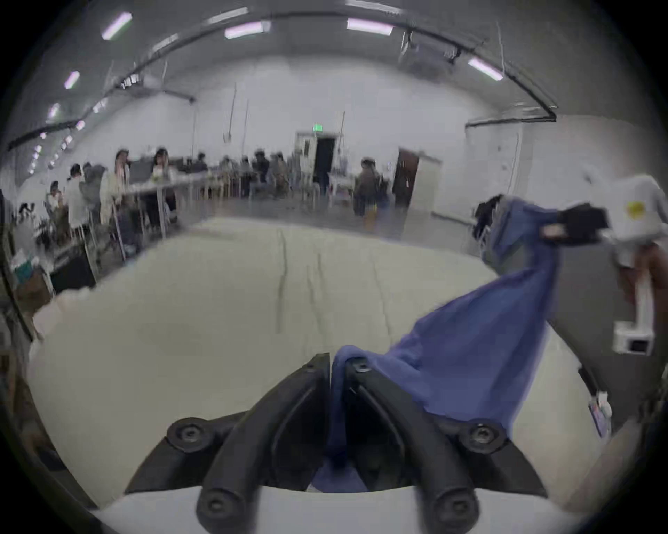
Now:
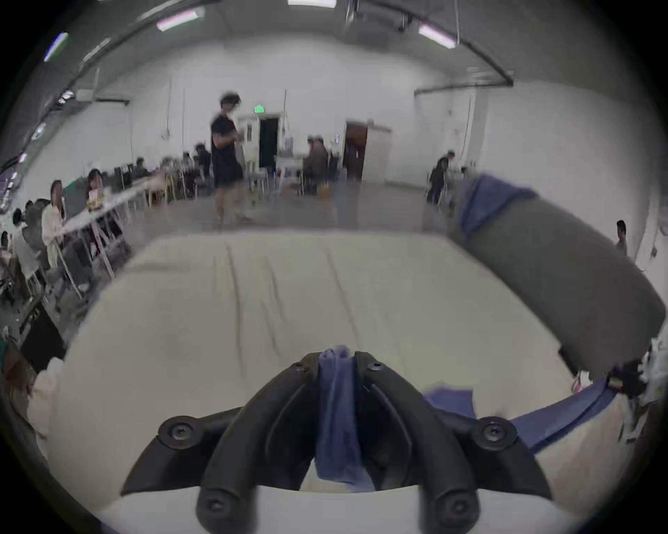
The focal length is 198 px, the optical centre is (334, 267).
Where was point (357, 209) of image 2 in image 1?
[401, 233]
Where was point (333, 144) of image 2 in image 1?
[384, 170]
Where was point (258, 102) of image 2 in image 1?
[317, 120]
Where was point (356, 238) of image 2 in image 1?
[397, 246]
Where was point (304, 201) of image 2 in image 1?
[352, 218]
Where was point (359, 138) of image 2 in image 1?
[410, 167]
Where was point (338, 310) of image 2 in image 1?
[374, 292]
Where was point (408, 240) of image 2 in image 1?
[446, 256]
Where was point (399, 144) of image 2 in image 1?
[448, 177]
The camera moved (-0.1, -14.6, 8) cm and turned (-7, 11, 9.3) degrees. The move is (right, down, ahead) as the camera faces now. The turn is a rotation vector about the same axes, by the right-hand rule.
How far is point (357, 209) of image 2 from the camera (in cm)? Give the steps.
Same point in image 1: (401, 233)
Lens distortion: small
With the camera's turn undone = (401, 233) rotated by (7, -11, -9.3) degrees = (354, 202)
Shift in y = 202 - 209 = -7 px, too small to triangulate
Depth by eye: about 350.7 cm
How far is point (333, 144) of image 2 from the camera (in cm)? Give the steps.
Same point in image 1: (384, 170)
Lens distortion: too large to triangulate
Depth by eye: about 572.6 cm
